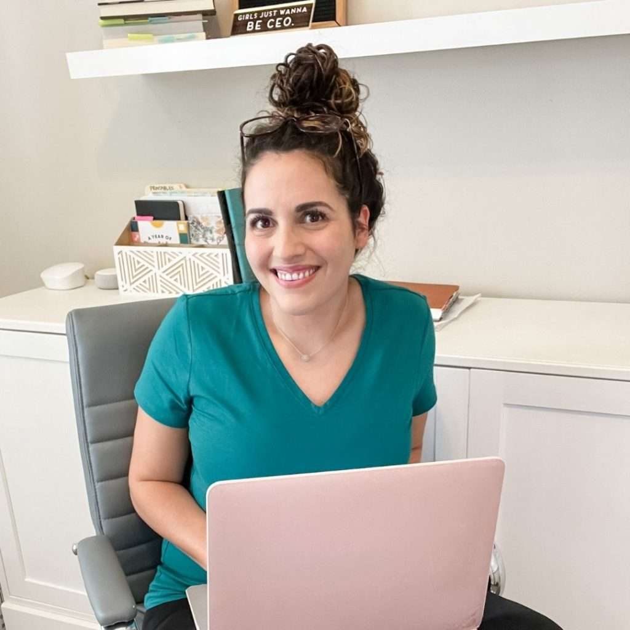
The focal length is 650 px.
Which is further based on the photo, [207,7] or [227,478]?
[207,7]

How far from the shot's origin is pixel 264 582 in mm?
705

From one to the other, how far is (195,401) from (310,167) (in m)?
0.40

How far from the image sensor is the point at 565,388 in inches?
47.4

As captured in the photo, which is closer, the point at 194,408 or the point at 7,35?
the point at 194,408

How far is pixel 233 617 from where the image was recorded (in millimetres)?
719

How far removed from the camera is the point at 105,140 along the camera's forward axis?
193cm

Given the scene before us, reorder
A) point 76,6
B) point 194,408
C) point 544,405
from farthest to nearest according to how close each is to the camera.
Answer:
point 76,6, point 544,405, point 194,408

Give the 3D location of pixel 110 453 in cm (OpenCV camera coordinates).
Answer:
(-35, 24, 111)

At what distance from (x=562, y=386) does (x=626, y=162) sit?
0.64m

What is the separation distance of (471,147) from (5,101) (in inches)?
55.6

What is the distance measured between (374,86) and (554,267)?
65 centimetres

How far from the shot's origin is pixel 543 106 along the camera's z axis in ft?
5.07

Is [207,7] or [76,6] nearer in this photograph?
[207,7]

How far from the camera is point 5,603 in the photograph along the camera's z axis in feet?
5.92

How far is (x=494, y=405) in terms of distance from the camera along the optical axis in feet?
4.15

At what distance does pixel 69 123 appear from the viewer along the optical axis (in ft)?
6.40

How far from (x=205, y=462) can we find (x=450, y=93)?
110 cm

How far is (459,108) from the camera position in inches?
63.3

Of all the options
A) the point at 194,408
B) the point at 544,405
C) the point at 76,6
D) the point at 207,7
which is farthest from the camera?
the point at 76,6

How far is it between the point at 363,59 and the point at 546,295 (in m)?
0.77

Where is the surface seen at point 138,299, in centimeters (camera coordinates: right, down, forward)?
(-48, -4, 175)

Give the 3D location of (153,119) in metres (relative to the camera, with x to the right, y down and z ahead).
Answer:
(-0.46, -0.56, 1.87)
